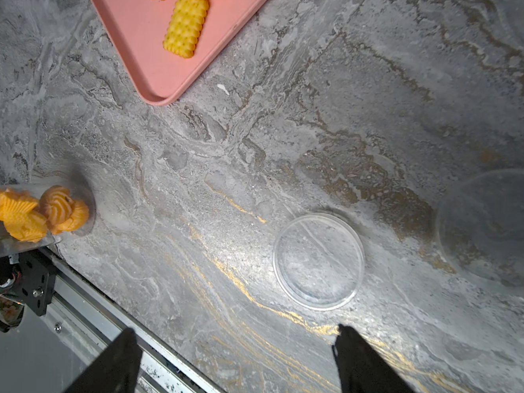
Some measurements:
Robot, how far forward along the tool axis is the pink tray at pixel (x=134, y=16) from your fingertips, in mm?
255 millimeters from the fingertips.
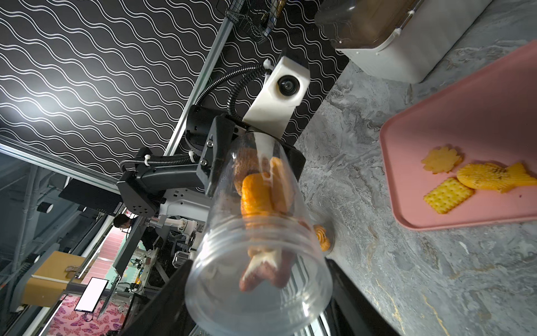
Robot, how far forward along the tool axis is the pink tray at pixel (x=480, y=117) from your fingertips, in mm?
217 millimeters from the fingertips.
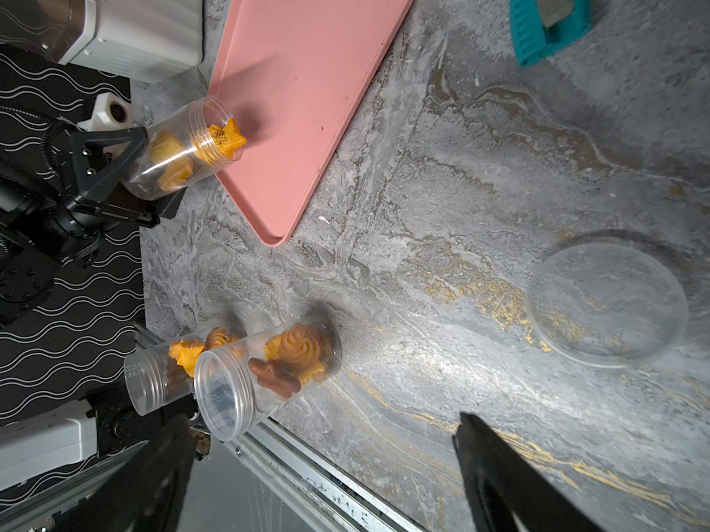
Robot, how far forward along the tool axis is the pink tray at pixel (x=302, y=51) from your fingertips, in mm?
282 millimeters from the fingertips.
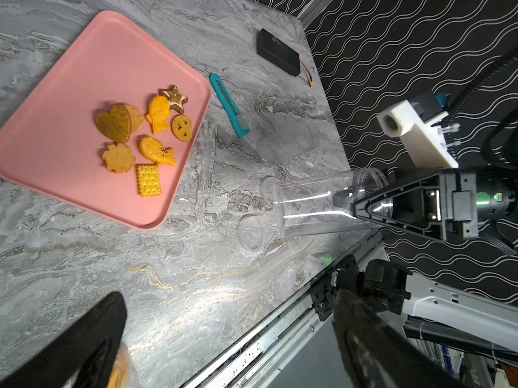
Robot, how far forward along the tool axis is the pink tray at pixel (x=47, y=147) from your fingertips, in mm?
211 millimeters from the fingertips.
